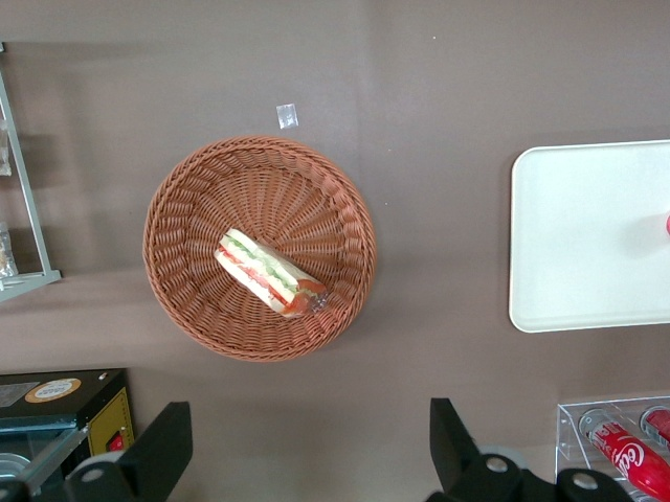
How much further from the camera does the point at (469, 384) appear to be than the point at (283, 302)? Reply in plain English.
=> Something like 15.2 cm.
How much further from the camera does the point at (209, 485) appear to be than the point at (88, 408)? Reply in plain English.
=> Something like 14.2 cm.
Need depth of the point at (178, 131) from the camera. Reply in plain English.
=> I'd estimate 54.1 cm.
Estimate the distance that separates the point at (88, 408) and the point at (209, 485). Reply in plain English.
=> roughly 25.0 cm
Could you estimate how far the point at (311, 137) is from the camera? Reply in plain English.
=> It's roughly 54.6 cm from the lens.
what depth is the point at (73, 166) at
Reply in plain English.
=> Depth: 54.7 cm.
